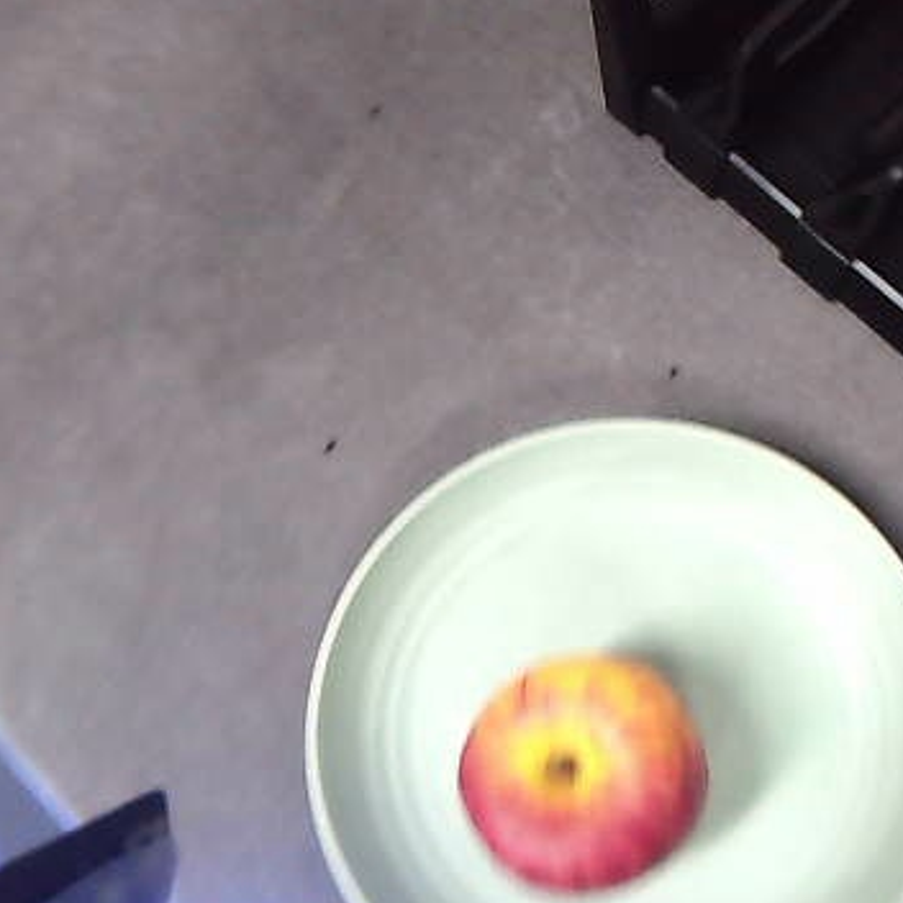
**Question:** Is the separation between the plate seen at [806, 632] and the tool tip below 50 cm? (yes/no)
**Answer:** Yes

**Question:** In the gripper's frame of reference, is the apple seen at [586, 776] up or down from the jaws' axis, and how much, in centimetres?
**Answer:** 8.4 down

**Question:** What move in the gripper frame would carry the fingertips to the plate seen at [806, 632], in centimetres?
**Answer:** 7.7 right, 7.1 down, 22.6 forward

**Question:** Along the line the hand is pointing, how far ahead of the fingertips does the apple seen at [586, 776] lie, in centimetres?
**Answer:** 15.7

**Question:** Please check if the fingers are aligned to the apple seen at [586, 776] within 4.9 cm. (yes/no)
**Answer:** No

